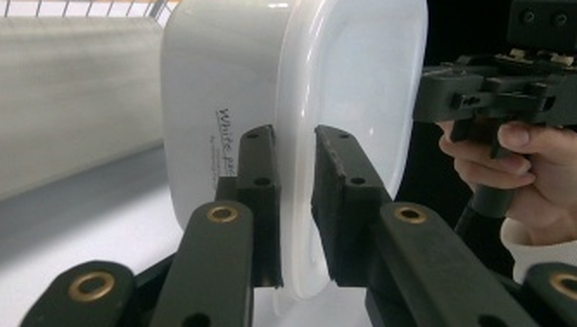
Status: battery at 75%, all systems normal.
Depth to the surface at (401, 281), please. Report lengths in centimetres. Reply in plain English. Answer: It's roughly 6.4 cm from the lens.
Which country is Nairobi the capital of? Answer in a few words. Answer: Kenya
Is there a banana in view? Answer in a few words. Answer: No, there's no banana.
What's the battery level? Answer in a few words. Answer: 75%
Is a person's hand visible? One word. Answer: Yes
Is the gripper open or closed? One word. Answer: Open
